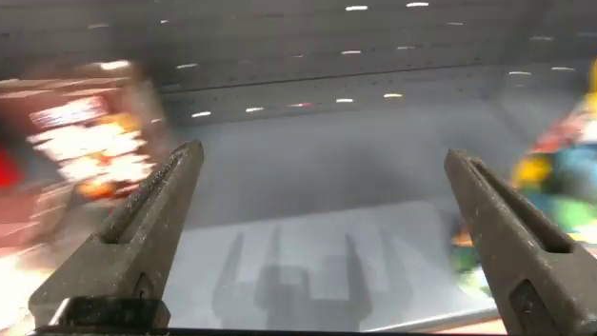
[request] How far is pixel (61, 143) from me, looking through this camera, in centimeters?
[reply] Approx. 26.1 cm
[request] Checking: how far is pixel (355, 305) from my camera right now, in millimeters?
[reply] Approx. 277 mm
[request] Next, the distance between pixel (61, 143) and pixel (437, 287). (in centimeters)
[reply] Approx. 35.9 cm
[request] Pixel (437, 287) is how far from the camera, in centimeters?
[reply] Approx. 28.9 cm
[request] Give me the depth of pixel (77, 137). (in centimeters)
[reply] Approx. 25.6 cm
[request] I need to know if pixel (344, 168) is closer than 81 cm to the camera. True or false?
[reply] True
